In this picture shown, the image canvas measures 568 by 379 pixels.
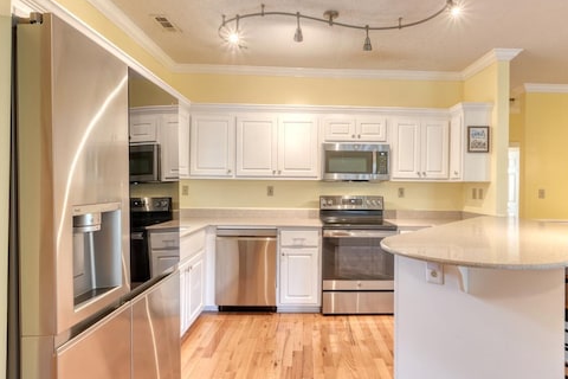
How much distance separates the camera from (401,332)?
183 centimetres

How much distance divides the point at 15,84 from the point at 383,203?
3.52m

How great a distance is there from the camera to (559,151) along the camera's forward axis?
4.19 metres

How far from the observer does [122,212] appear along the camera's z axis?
132 cm

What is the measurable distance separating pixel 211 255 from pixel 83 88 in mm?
2549

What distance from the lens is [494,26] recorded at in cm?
269

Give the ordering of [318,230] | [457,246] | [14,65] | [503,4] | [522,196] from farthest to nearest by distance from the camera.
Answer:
[522,196] → [318,230] → [503,4] → [457,246] → [14,65]

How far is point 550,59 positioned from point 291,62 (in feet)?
8.81

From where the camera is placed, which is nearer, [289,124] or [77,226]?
[77,226]

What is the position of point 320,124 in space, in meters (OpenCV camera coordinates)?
(0.40, -0.70, 3.71)

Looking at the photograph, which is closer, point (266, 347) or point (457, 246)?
point (457, 246)

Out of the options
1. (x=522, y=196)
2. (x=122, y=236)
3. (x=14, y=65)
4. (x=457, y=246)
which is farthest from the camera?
(x=522, y=196)

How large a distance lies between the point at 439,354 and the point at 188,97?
3534 mm

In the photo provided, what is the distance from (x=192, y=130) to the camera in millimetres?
3796

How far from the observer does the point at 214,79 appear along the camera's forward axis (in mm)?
4045

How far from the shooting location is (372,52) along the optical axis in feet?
11.1

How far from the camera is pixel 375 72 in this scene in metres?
3.91

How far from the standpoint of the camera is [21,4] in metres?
1.83

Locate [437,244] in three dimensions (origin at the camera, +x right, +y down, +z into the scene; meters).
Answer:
(0.78, 0.28, 1.70)

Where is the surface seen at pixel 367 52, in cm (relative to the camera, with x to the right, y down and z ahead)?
(84, -136, 338)

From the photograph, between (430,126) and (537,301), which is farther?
(430,126)

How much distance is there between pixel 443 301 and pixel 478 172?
2294mm

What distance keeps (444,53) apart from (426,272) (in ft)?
8.40
